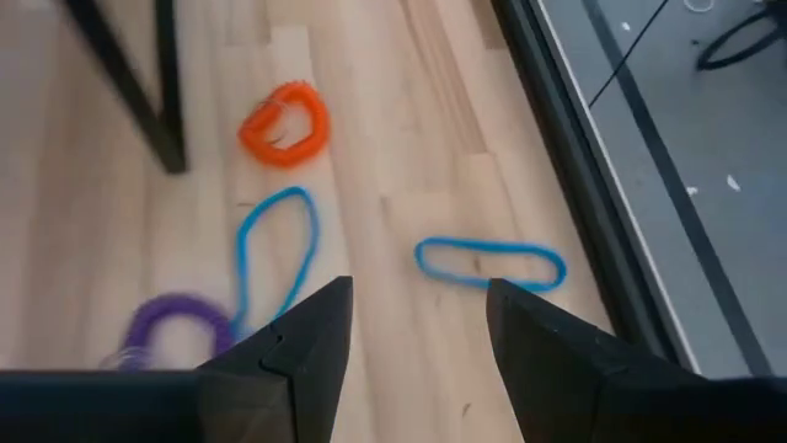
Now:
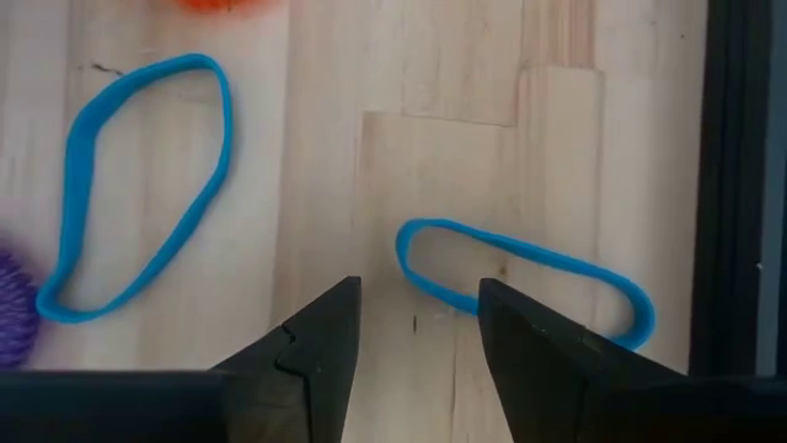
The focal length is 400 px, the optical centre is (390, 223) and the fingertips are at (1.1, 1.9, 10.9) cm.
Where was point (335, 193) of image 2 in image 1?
[374, 239]
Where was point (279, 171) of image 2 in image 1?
[343, 235]
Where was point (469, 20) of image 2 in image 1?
[419, 143]
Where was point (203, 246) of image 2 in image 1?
[311, 284]
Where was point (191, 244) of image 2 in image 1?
[304, 284]
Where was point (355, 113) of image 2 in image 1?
[376, 199]
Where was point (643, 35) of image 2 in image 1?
[508, 135]
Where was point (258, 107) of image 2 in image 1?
[325, 206]
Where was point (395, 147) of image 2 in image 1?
[399, 211]
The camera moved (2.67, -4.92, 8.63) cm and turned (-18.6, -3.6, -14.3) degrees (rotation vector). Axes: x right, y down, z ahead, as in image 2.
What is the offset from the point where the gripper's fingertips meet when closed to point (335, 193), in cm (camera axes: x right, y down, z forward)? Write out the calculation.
In image 1: (374, 239)
Lens distortion: small
With the camera's turn undone = (374, 239) rotated by (18.6, 3.6, 14.3) degrees = (412, 106)
Parallax in y = 106 - 193 = -87 px
Pixels from centre = 106 - 223 = -117 px
Depth = (focal length * move down - pixels from centre * move ahead) / parallax = (400 * (-4.92) - (-117) * 8.63) / (-87) = (-1968 - (-1009.71)) / (-87) = -958.29 / (-87) = 11.0 cm
Right of the camera = (x - centre x) * depth / focal length = (335 - 390) * 11.0 / 400 = -1.5 cm
Down from the camera = (y - centre y) * depth / focal length = (193 - 223) * 11.0 / 400 = -0.8 cm
From the fingertips = (right, down, depth) - fingertips = (-1.5, -0.8, 11.0) - (1.1, 1.9, 10.9) = (-2.6, -2.7, 0.1) cm
Between the fingers? no
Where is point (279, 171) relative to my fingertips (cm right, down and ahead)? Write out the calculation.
In image 1: (343, 235)
Lens distortion: small
With the camera's turn undone = (343, 235) rotated by (18.6, 3.6, 14.3) degrees = (382, 94)
Parallax in x = 382 - 279 = 103 px
Pixels from centre = 382 - 390 = -8 px
Depth = (focal length * move right - pixels from centre * move ahead) / parallax = (400 * 2.67 - (-8) * 8.63) / 103 = (1068 - (-69.04)) / 103 = 1137.04 / 103 = 11.0 cm
Right of the camera = (x - centre x) * depth / focal length = (279 - 390) * 11.0 / 400 = -3.1 cm
Down from the camera = (y - centre y) * depth / focal length = (171 - 223) * 11.0 / 400 = -1.4 cm
From the fingertips = (right, down, depth) - fingertips = (-3.1, -1.4, 11.0) - (1.1, 1.9, 10.9) = (-4.2, -3.3, 0.1) cm
Between the fingers? no
